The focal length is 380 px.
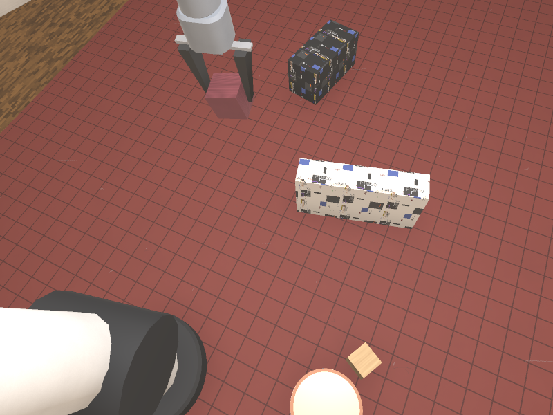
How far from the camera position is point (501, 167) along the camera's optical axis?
24.13 inches

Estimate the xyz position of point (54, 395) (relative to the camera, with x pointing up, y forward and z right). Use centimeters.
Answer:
(-12.7, 25.7, -14.9)

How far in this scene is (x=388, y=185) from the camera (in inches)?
19.86

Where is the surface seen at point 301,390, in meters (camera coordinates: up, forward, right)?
(-0.219, 0.455, 0.029)

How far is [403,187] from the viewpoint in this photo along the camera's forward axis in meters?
0.502

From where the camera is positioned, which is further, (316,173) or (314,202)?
(314,202)

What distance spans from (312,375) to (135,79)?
64.3 centimetres

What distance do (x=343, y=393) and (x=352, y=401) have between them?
0.013 metres

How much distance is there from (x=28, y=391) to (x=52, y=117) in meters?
0.646

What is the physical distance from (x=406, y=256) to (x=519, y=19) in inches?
22.77

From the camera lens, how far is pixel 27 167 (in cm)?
68.5

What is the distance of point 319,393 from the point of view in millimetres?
451

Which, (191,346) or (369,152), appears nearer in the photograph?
(191,346)

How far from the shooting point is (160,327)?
361 millimetres

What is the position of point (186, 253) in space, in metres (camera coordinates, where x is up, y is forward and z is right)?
(-0.071, 0.585, -0.139)

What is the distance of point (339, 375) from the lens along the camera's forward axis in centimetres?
45.9

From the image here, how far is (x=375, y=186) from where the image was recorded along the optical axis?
505 mm

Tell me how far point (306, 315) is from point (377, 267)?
0.409 ft

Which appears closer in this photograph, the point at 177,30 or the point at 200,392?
the point at 200,392

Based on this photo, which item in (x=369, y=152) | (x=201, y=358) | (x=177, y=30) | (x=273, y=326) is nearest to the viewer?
(x=201, y=358)

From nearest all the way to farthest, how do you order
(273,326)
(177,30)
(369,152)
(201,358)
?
1. (201,358)
2. (273,326)
3. (369,152)
4. (177,30)

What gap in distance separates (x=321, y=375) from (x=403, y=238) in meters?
0.235

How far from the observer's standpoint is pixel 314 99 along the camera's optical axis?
2.272 ft
